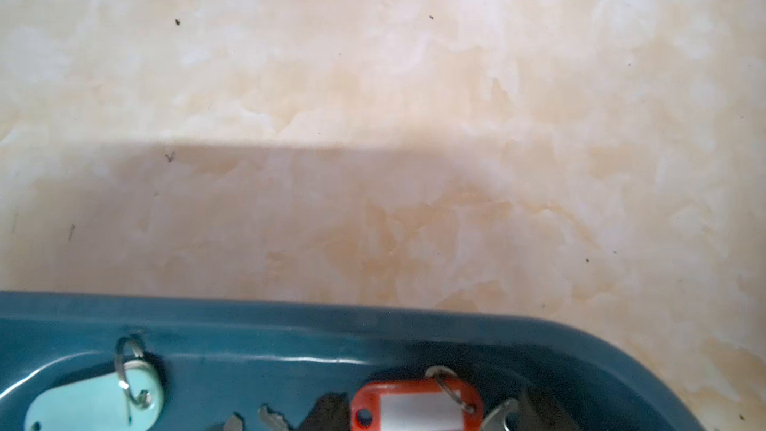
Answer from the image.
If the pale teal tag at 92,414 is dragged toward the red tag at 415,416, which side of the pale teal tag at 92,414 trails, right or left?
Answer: Left
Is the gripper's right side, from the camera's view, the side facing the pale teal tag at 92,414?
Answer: No
